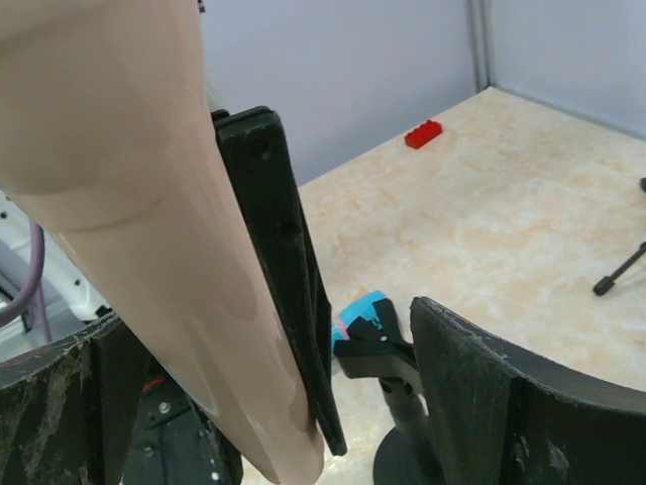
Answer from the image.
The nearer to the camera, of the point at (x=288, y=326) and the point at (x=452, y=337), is the point at (x=452, y=337).
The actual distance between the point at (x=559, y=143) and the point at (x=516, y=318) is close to 13.6 in.
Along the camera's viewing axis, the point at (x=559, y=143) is 27.6 in out.
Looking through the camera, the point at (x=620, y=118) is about 27.7 in away.
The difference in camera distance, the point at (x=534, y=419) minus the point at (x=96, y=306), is -16.1 in.
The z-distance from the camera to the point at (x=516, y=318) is 19.8 in.
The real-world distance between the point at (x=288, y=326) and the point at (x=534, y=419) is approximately 3.6 in.
